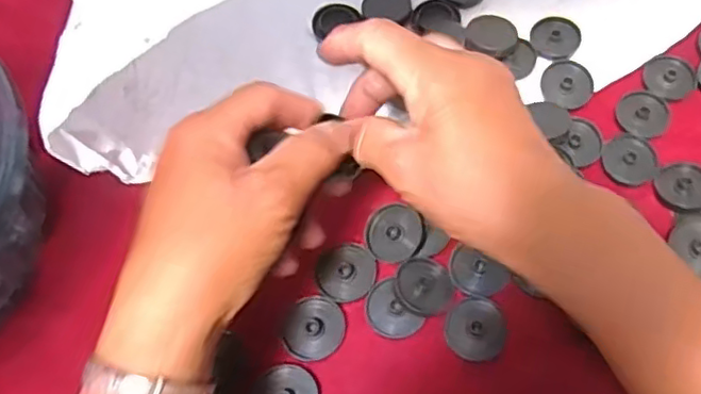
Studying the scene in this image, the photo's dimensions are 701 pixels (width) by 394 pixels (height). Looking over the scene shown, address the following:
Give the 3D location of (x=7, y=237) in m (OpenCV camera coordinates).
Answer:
(-0.162, 0.019, 0.339)

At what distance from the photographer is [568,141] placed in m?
0.375

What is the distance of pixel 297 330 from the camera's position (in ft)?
1.151

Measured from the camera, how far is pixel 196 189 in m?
0.255

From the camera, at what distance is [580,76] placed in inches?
15.30

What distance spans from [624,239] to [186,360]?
0.169m

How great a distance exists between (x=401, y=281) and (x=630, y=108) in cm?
17.9

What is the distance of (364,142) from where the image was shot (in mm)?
287

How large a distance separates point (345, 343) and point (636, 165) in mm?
196

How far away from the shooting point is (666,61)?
390 millimetres

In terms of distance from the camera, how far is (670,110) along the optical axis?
0.385m

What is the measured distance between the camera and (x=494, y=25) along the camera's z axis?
40.4cm

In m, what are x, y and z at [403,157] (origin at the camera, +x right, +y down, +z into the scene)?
(0.023, -0.016, 0.264)

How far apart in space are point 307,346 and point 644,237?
0.181 meters

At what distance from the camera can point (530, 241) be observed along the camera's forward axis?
24.8cm

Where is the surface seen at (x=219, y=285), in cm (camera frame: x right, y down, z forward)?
(-4.6, 3.2, 25.1)

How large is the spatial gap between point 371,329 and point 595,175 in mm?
158
